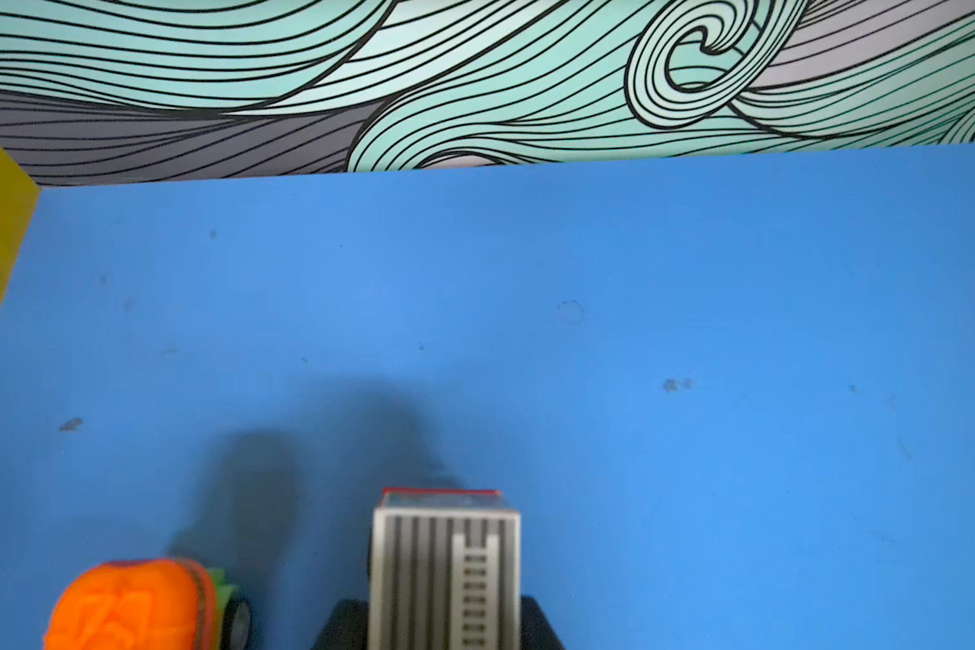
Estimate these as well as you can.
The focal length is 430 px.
Input: Horizontally speaking, is the striped-roof truck at (443, 595) between the orange-topped vehicle at (119, 649) and the right edge of the image?
(A) no
(B) yes
Output: B
Input: Along the image's horizontal, which way should someone push the orange-topped vehicle at (119, 649) to move it toward the striped-roof truck at (443, 595), right or left?
(A) right
(B) left
Output: A
